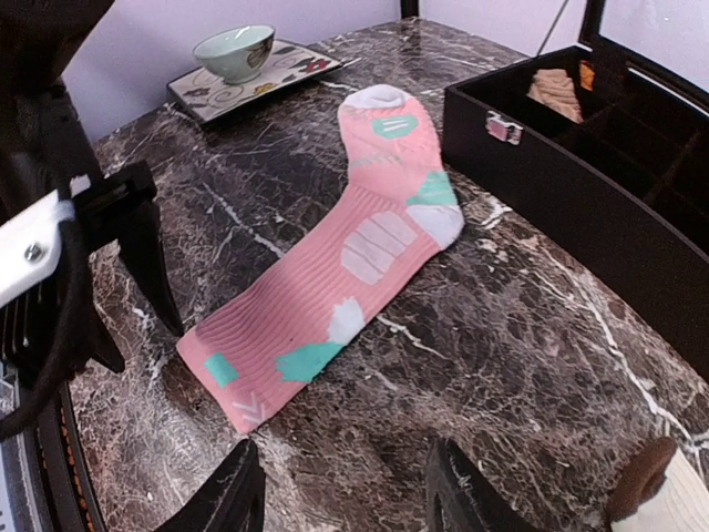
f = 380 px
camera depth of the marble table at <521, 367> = 211 mm
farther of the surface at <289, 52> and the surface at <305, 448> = The surface at <289, 52>
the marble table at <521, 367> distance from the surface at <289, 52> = 540 mm
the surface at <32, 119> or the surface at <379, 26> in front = The surface at <32, 119>
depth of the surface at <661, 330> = 201 mm
